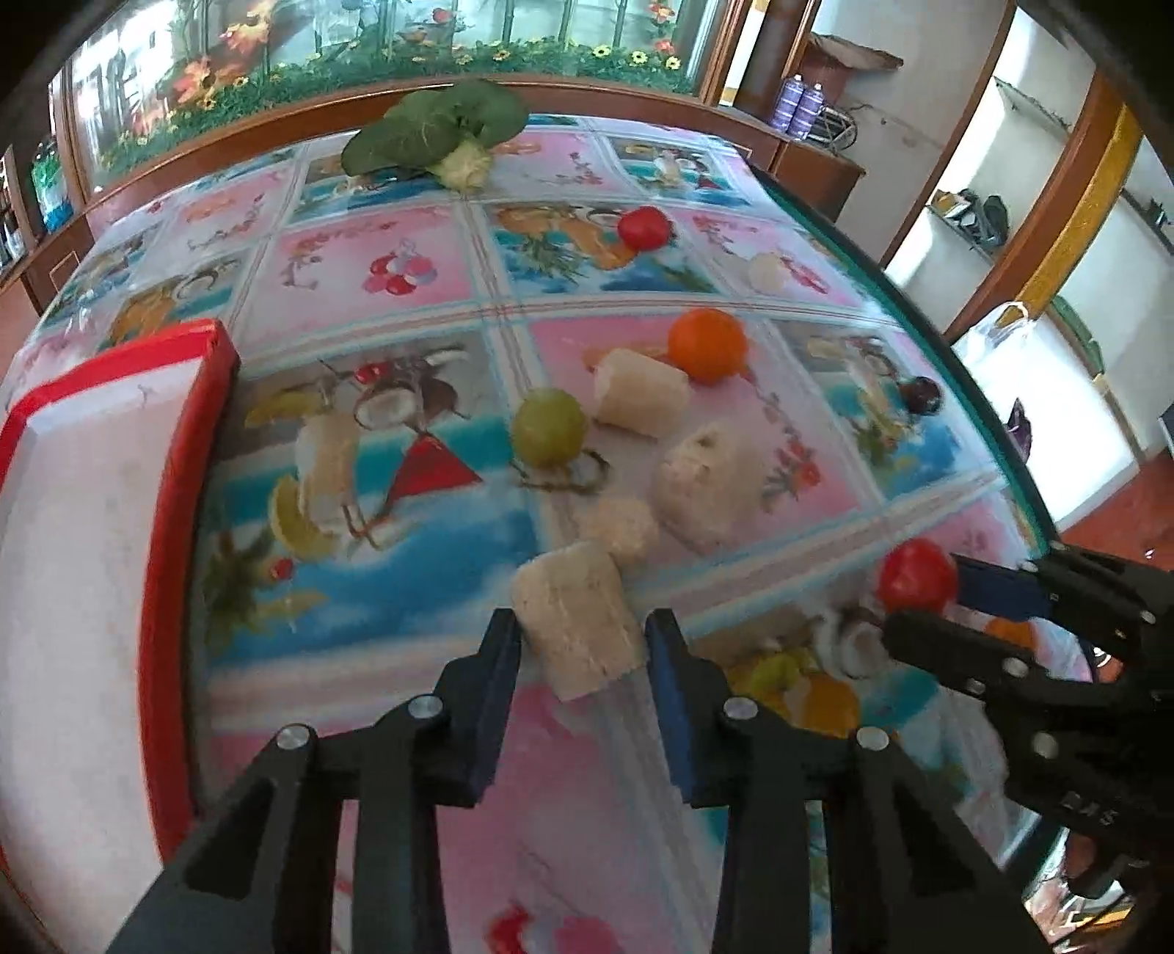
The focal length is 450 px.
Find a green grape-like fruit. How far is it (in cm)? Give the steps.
Location: (548, 428)
Opposite edges: (537, 468), (560, 390)
Apparent size = sqrt((560 - 537)^2 + (468 - 390)^2) = 81 px
Actual size ≈ 2.7 cm
Depth = focal length * actual size / apparent size = 450 * 2.7 / 81 = 15.0 cm
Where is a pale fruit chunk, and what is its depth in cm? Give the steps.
Location: (580, 627)
Opposite edges: (548, 552), (608, 681)
Apparent size = sqrt((608 - 548)^2 + (681 - 552)^2) = 142 px
Actual size ≈ 3.5 cm
Depth = focal length * actual size / apparent size = 450 * 3.5 / 142 = 11.1 cm
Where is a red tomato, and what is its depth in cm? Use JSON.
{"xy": [919, 574], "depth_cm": 10.8}
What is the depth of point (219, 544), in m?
0.120
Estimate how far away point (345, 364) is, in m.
0.165
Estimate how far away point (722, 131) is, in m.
0.911
